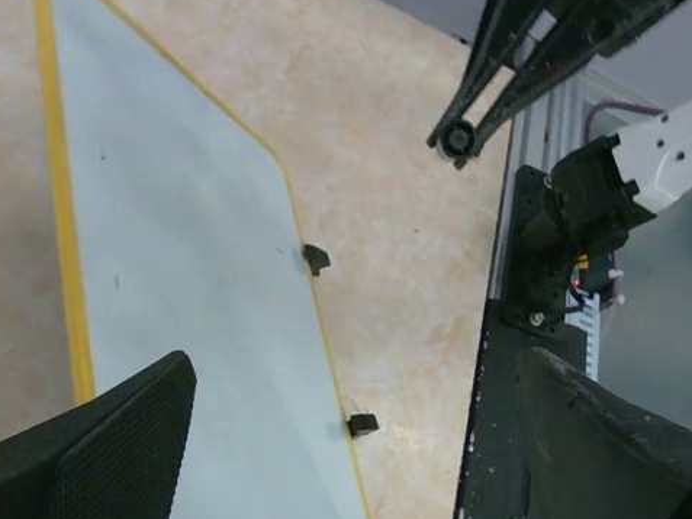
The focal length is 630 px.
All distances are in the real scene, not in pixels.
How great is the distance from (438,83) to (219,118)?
13.82 inches

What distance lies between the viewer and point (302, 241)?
0.53 m

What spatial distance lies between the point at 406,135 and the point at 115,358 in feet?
1.56

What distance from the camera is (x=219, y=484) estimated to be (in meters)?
0.29

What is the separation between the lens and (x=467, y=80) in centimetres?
24.7

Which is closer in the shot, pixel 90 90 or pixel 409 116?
pixel 90 90

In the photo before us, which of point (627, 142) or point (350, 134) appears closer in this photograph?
point (627, 142)

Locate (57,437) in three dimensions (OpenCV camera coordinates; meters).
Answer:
(-0.043, 0.026, 0.092)

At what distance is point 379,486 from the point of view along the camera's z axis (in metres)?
0.49

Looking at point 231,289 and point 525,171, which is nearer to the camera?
point 231,289

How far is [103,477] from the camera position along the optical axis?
9.4 centimetres

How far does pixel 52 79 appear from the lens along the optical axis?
0.28 meters

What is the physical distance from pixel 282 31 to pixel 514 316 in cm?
37.7

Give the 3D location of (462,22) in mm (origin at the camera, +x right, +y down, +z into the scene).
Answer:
(146, -297, 793)

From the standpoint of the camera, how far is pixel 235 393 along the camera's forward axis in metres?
0.33

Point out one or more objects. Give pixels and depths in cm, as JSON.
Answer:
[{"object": "whiteboard", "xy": [193, 268], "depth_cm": 33.7}]

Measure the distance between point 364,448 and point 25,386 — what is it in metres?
0.26

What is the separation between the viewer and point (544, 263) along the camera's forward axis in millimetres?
628
